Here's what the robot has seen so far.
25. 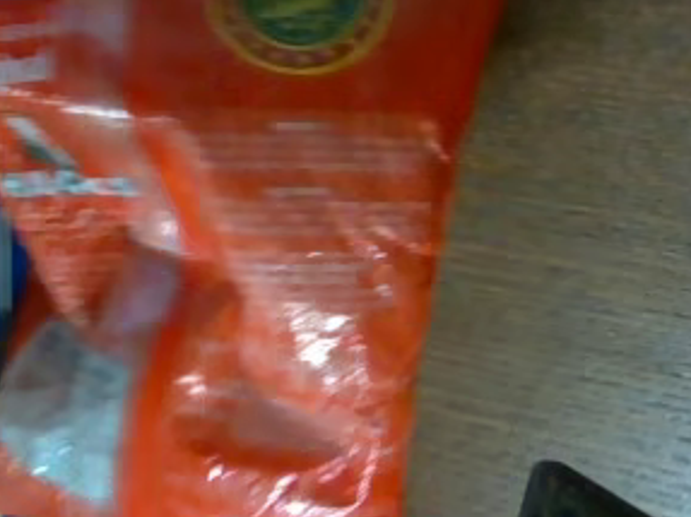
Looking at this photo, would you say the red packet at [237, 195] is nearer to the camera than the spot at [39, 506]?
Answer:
Yes
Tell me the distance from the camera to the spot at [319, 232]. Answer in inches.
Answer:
4.9 inches
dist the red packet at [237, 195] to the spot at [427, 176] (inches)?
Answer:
1.2 inches
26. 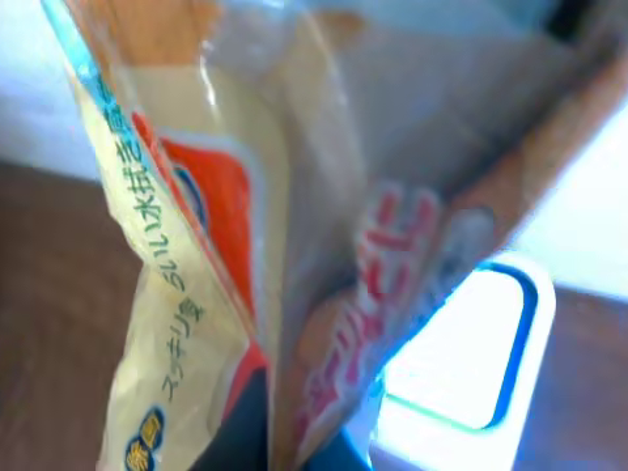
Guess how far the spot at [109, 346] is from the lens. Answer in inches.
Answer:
15.0 inches
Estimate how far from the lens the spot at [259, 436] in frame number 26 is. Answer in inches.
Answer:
2.5 inches
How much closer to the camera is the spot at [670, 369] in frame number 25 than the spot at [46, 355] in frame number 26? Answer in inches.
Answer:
9.5 inches
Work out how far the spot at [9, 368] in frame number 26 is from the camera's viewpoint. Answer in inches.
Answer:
15.8 inches
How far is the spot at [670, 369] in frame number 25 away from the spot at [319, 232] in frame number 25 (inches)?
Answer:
2.9 inches
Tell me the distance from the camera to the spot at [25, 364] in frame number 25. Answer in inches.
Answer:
6.3 inches
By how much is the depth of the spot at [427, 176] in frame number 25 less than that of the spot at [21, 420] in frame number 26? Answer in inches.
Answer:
9.6 inches
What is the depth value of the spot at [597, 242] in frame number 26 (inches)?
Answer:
10.5 inches
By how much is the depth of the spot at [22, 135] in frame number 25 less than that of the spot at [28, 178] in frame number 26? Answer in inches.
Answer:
17.4 inches
